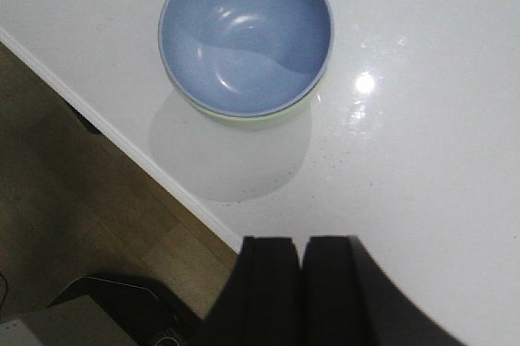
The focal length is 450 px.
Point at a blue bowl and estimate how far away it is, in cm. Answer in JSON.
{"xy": [245, 29], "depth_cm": 40.4}
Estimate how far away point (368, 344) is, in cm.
8.1
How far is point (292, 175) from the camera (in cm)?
38.3
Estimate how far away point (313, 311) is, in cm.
8.9
